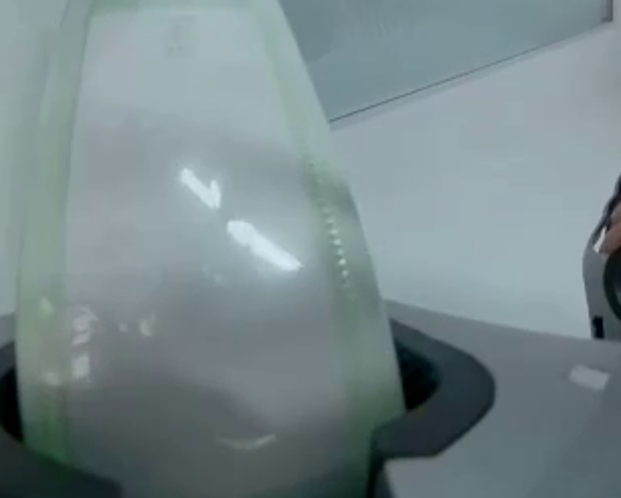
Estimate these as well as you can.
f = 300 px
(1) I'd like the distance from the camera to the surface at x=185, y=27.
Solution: Roughly 79 mm
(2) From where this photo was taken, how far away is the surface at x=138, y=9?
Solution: Roughly 73 mm
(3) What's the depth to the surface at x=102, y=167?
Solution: Roughly 68 mm
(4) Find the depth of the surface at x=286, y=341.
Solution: Roughly 78 mm
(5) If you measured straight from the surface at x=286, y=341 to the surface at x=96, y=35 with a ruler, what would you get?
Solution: Roughly 114 mm
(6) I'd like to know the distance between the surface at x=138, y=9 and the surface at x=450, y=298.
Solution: Roughly 676 mm
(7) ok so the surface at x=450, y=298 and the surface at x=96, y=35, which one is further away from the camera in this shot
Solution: The surface at x=450, y=298
